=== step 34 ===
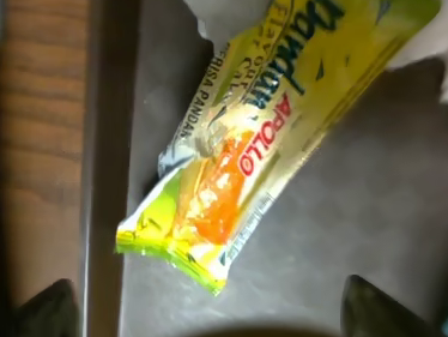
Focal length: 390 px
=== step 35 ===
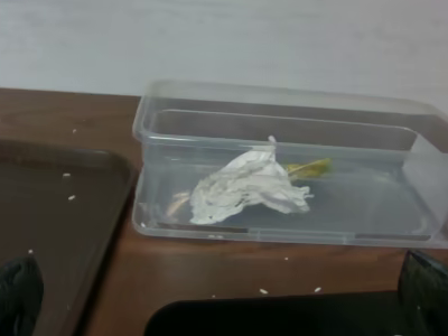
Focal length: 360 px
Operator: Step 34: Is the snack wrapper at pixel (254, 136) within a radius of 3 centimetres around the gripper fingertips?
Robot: no
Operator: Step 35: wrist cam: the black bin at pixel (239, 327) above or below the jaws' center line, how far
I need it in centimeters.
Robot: 14 down
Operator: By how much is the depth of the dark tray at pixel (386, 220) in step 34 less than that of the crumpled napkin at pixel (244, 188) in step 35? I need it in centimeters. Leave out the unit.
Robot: 18
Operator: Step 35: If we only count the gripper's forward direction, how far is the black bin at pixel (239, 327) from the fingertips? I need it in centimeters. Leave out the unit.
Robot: 10
